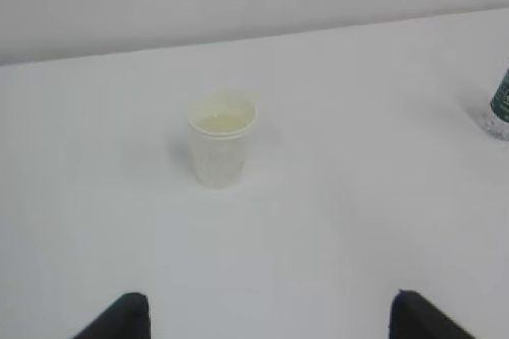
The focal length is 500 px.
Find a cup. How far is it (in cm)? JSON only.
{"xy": [222, 118], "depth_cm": 53.0}
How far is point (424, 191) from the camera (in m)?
0.56
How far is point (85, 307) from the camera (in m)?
0.44
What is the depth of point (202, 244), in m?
0.49
